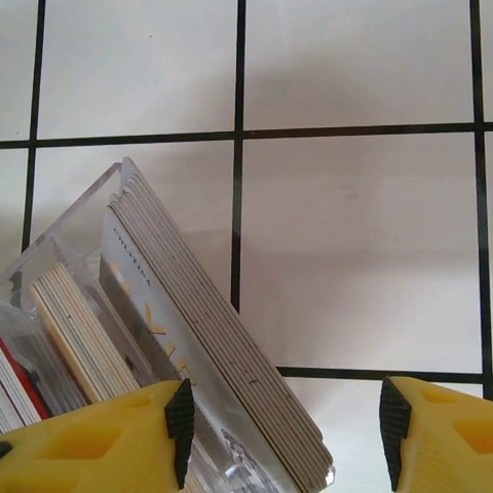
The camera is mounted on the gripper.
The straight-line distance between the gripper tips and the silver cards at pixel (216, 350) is 0.02 m.
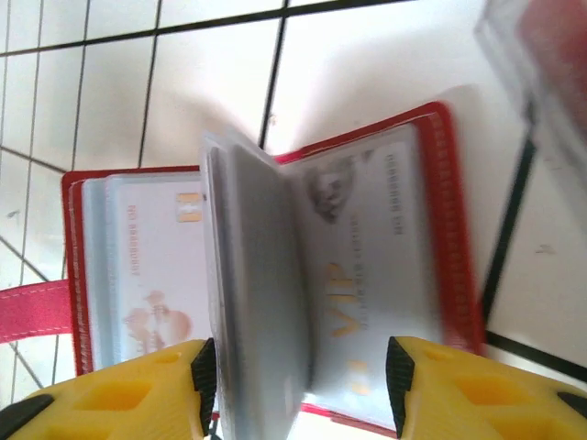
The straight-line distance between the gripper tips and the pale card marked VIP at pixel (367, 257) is 0.04 m.
